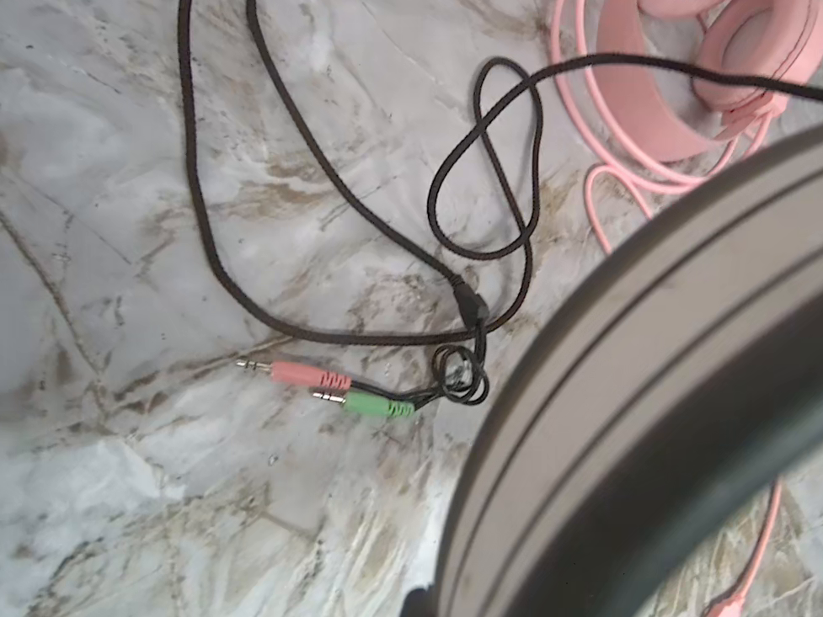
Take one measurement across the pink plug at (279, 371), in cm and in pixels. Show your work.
Actual size ≈ 4.8 cm
Edge pixels: (236, 364), (350, 383)
Size in pixels = √((350 − 236)² + (383 − 364)²) = 116 px
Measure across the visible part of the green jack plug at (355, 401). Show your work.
Actual size ≈ 4.6 cm
Edge pixels: (312, 392), (412, 413)
Size in pixels = √((412 − 312)² + (413 − 392)²) = 102 px
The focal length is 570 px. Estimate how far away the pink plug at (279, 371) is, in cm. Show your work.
Distance = focal length × actual size / size in pixels = 570 × 4.8 / 116 = 23.6 cm
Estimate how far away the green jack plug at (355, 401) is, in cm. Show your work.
Distance = focal length × actual size / size in pixels = 570 × 4.6 / 102 = 25.7 cm
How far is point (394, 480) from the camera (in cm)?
26.1
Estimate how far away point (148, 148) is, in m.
0.237
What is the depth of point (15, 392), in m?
0.196
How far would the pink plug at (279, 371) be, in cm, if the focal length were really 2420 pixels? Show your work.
Distance = focal length × actual size / size in pixels = 2420 × 4.8 / 116 = 100.1 cm
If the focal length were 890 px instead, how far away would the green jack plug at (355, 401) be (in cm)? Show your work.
Distance = focal length × actual size / size in pixels = 890 × 4.6 / 102 = 40.1 cm
